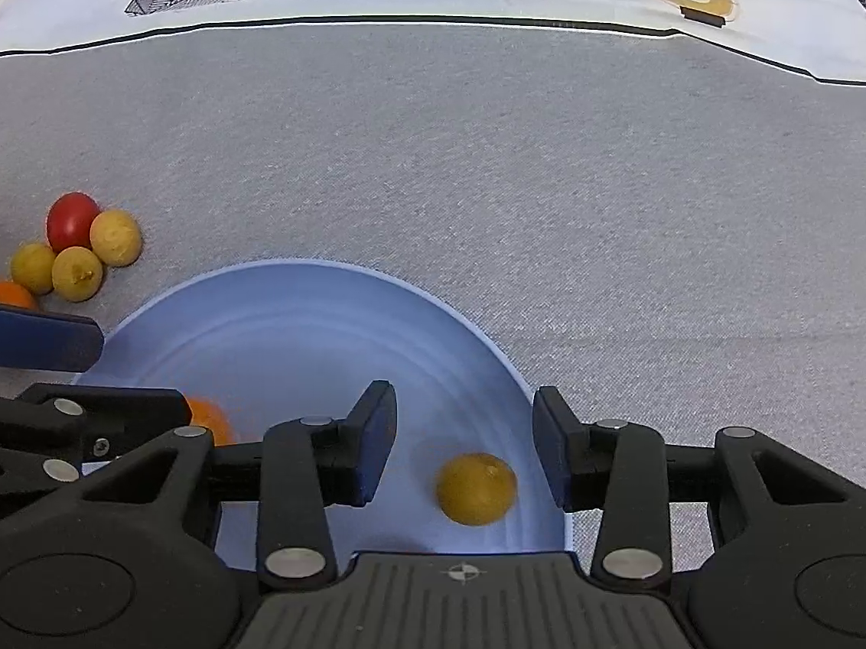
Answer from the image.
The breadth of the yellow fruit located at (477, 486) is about 3cm.
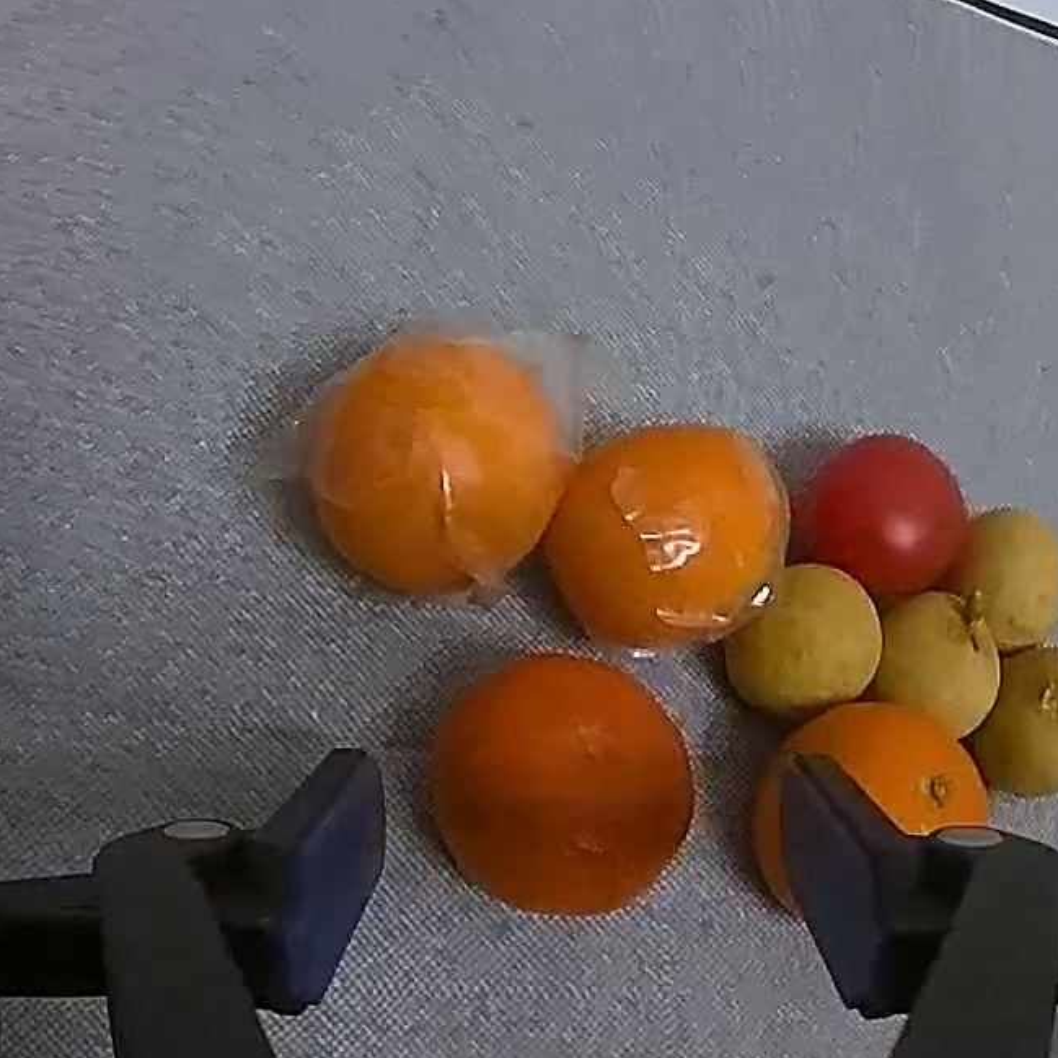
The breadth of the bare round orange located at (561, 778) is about 4cm.
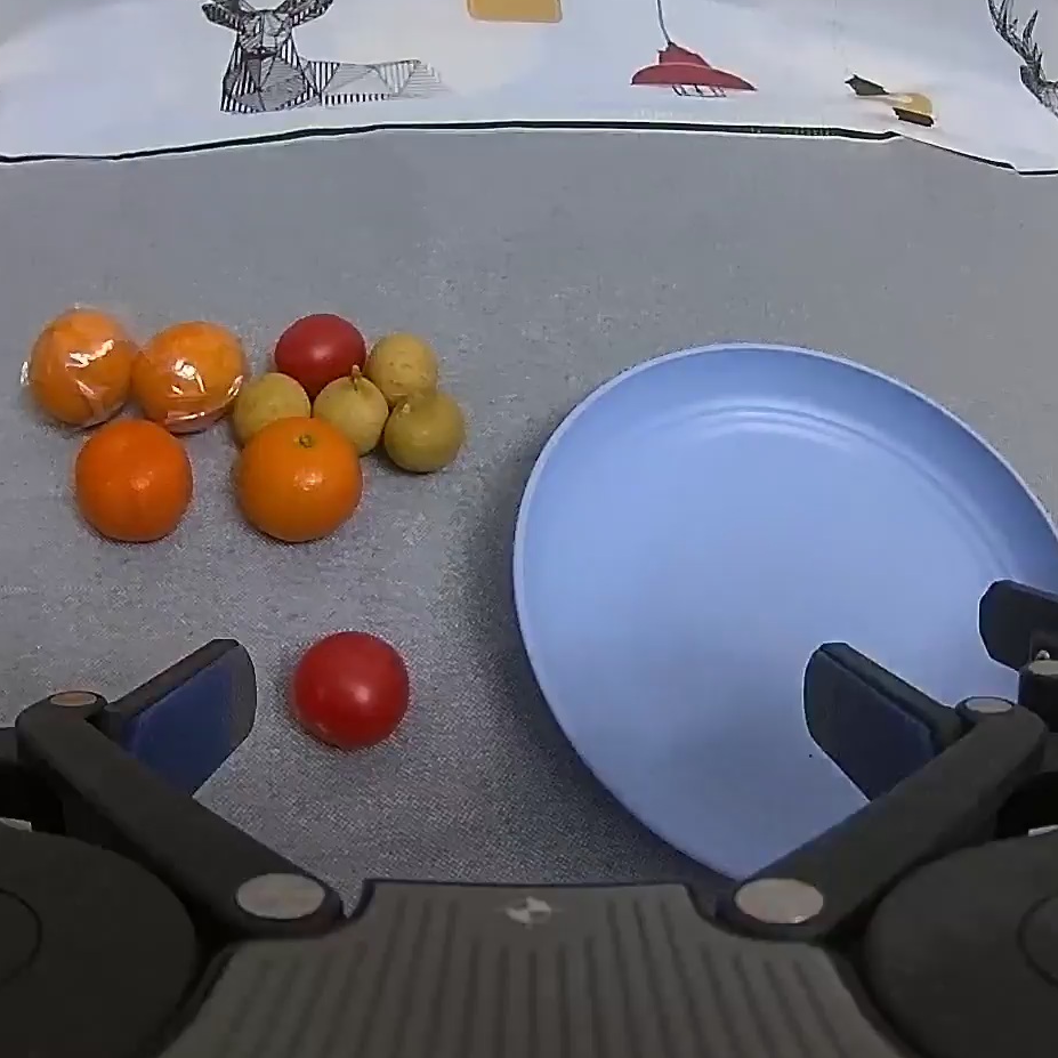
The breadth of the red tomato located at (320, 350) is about 3cm.
